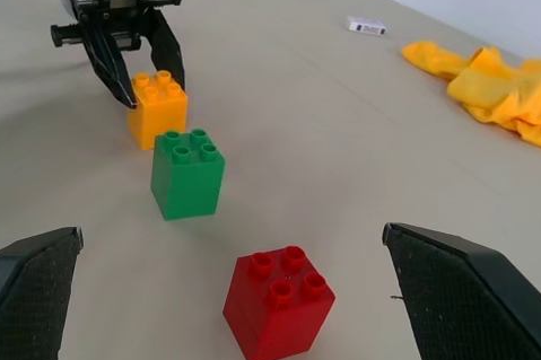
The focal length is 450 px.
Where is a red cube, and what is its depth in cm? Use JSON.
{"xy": [280, 300], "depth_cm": 17.3}
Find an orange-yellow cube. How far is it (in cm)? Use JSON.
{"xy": [159, 113], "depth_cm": 29.6}
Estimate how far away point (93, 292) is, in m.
0.210
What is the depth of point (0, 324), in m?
0.064
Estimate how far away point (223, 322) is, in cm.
20.9
